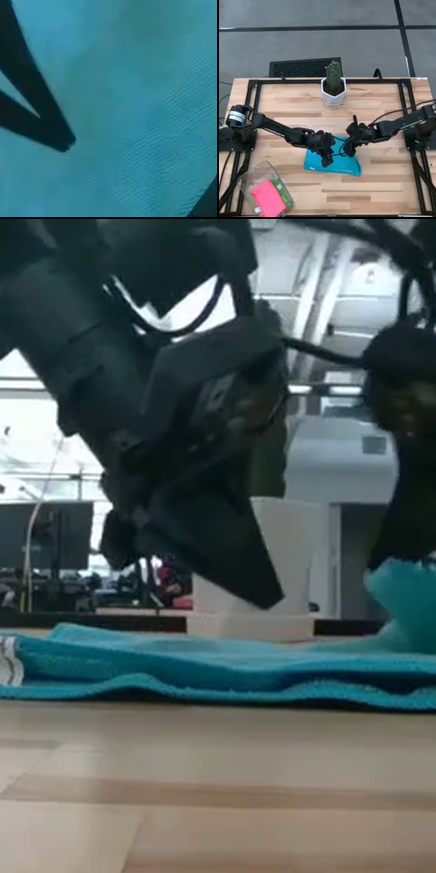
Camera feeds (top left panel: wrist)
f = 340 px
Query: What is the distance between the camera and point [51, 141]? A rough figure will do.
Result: 157 mm
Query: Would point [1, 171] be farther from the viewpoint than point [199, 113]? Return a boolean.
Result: True
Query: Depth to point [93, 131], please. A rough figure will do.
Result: 201 mm
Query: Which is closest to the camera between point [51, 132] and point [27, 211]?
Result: Point [51, 132]
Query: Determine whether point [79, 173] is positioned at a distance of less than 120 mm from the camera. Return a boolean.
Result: False
